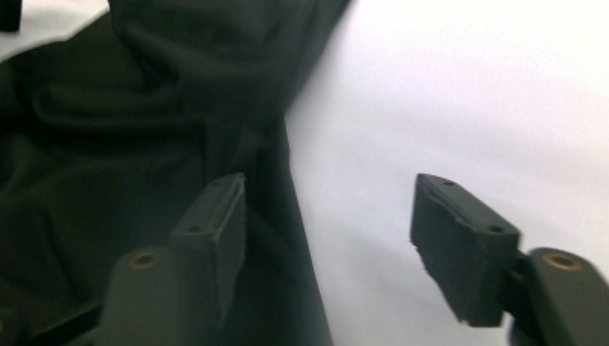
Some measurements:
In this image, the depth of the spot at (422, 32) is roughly 202 millimetres.
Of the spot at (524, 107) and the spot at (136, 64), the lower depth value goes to the spot at (524, 107).
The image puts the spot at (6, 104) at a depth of 171 millimetres.
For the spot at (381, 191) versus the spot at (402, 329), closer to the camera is the spot at (402, 329).
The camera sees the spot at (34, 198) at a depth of 141 millimetres.
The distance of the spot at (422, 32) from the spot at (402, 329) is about 169 millimetres.
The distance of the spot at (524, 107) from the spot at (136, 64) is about 213 millimetres.
